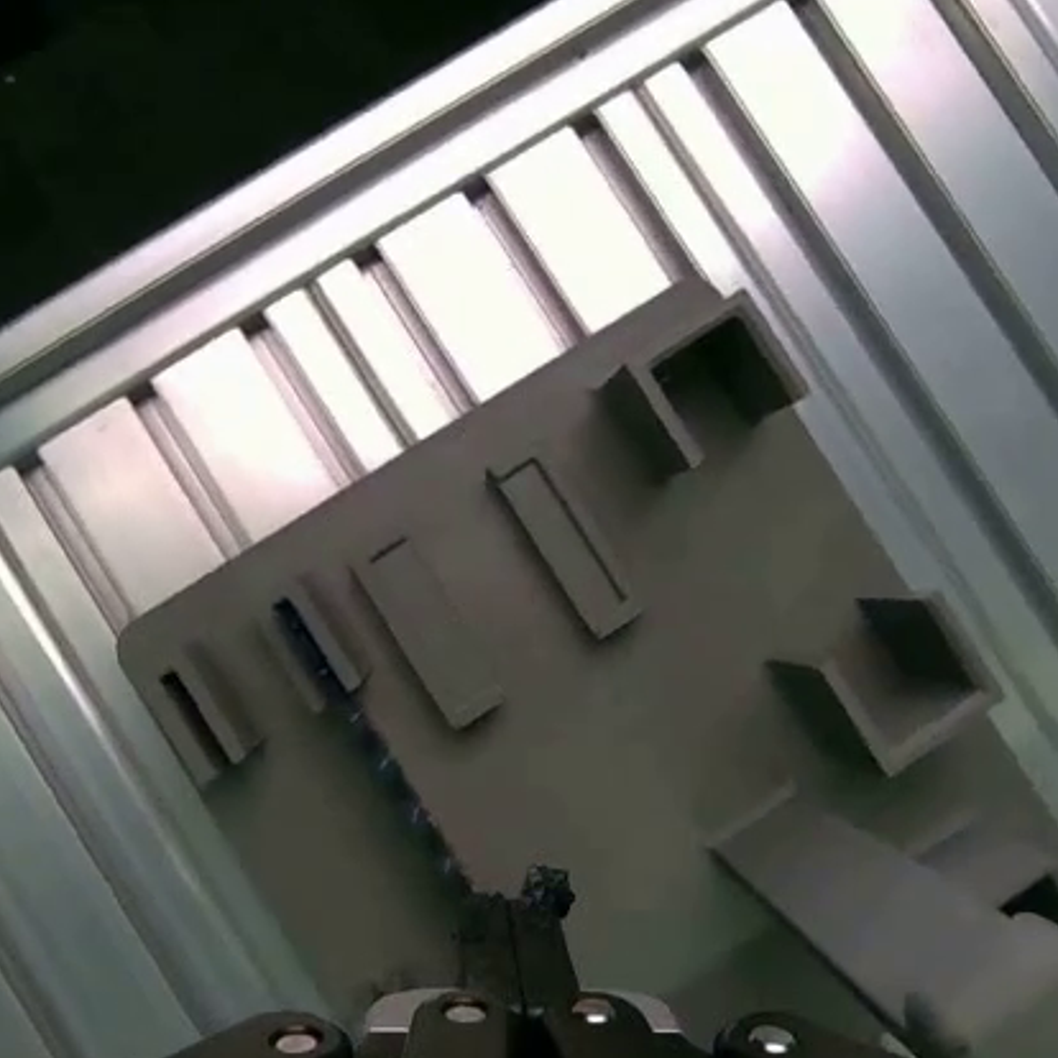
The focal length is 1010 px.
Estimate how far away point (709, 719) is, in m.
0.29
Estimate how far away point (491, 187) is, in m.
0.31
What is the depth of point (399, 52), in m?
1.08
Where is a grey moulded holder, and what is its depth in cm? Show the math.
Pixel: (900, 681)
Edges: (816, 730), (959, 632)
Apparent size = sqrt((959 - 816)^2 + (730 - 632)^2) = 173 px
Physical size: about 4.8 cm
Distance from the camera = focal length * physical size / apparent size = 1010 * 4.8 / 173 = 28.0 cm
